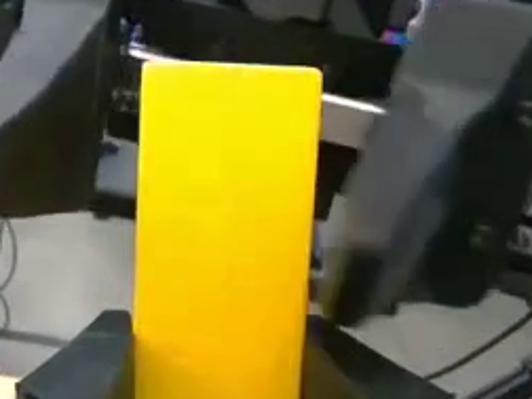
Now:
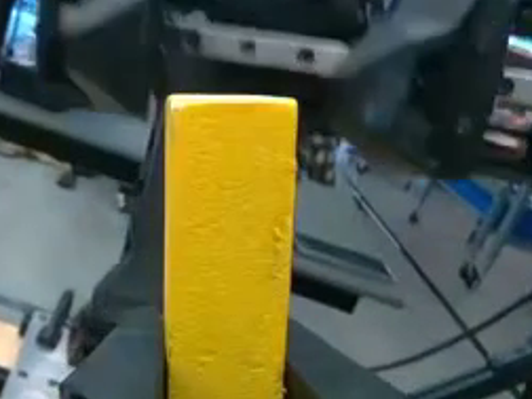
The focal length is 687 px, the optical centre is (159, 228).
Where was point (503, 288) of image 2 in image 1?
out of view
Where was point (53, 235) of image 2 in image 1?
[96, 269]
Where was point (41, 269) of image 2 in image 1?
[89, 305]
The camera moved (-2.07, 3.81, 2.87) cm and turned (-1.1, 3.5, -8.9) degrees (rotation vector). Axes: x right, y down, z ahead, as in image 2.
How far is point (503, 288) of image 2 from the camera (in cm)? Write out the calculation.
Match in image 1: out of view, so can't triangulate
Depth: about 446.7 cm
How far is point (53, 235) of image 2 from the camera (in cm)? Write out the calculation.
Match in image 1: (96, 269)
Lens distortion: small
Without the rotation = (96, 269) rotated by (1.1, -3.5, 8.9) degrees = (49, 243)
Disparity in y = 243 - 235 = 8 px, too small to triangulate
Depth: about 315.6 cm
